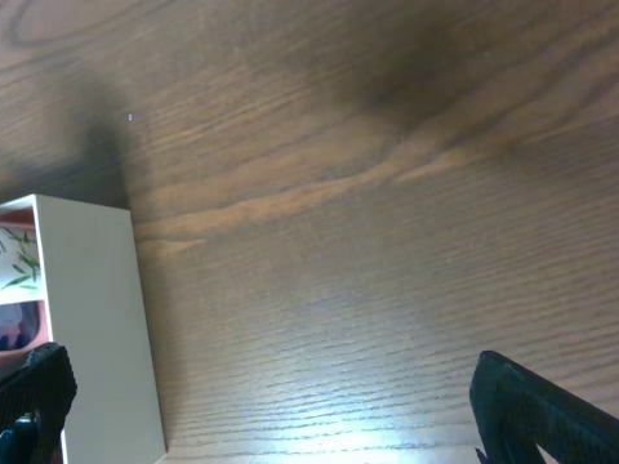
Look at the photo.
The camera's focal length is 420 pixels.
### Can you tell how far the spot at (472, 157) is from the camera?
26.6 centimetres.

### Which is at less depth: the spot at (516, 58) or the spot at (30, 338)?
Looks like the spot at (516, 58).

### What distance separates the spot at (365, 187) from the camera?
That's 28.0 centimetres.

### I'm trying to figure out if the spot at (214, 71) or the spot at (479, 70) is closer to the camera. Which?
The spot at (479, 70), by the look of it.

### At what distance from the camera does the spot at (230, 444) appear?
Around 29.0 centimetres.

